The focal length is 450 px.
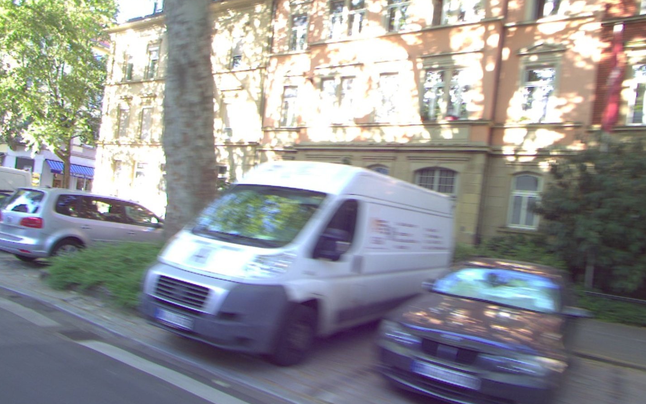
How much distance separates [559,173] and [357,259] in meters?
8.96

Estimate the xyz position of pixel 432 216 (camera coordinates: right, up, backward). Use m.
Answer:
(2.00, -0.27, -7.99)

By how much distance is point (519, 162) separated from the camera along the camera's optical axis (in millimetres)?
15435

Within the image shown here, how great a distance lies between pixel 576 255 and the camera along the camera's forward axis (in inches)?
482

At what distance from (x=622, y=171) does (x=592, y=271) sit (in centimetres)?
263

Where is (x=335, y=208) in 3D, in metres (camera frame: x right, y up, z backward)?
(0.16, -0.08, -5.41)

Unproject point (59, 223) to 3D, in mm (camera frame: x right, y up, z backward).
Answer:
(-5304, -432, -9350)

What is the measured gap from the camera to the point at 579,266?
13.8m

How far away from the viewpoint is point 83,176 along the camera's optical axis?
40824 millimetres

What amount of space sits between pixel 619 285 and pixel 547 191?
3.95 m

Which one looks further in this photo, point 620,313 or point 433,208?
point 620,313

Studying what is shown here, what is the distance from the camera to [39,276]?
8.13 m

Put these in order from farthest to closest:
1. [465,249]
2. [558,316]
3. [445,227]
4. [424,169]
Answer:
[424,169] → [465,249] → [445,227] → [558,316]

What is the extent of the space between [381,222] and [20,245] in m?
7.25

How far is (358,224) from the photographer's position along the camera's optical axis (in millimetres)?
5982

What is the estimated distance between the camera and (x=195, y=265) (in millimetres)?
4977

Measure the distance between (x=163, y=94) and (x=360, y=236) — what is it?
15.5 feet

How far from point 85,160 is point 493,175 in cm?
3819

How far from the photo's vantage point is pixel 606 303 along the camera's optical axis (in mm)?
10439

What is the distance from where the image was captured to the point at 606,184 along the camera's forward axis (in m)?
10.4

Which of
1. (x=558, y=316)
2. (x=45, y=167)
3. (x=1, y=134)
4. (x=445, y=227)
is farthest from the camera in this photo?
(x=45, y=167)

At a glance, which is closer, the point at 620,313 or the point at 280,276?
the point at 280,276
